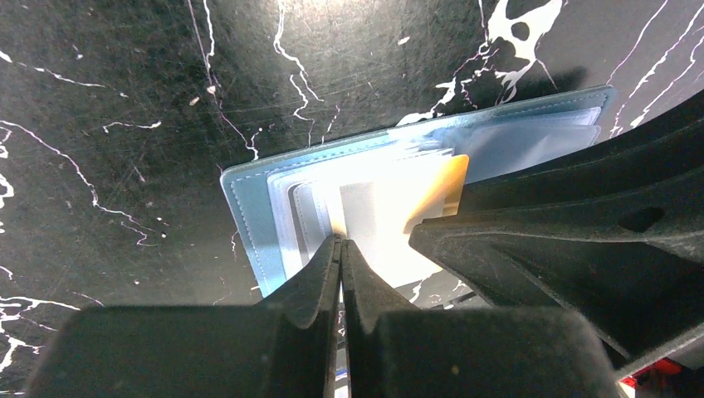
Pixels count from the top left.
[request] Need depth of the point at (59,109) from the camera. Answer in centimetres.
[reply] 8.1
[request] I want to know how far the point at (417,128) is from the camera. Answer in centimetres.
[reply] 12.8
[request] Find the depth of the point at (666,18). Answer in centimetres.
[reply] 13.7
